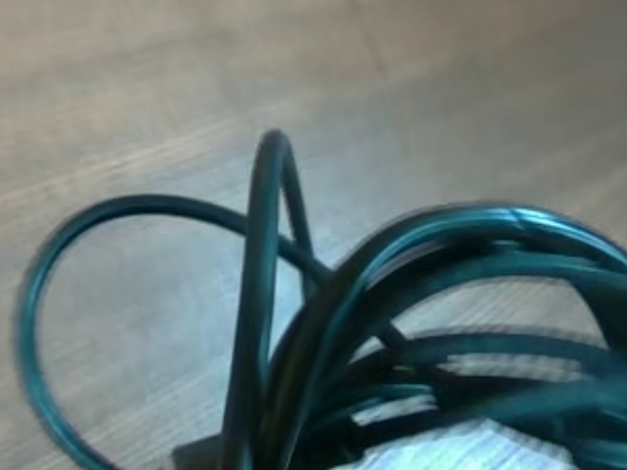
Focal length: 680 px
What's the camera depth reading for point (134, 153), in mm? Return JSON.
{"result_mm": 284}

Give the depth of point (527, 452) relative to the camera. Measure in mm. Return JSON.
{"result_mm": 366}

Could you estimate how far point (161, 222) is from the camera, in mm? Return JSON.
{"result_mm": 281}

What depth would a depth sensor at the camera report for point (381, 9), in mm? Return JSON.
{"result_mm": 409}

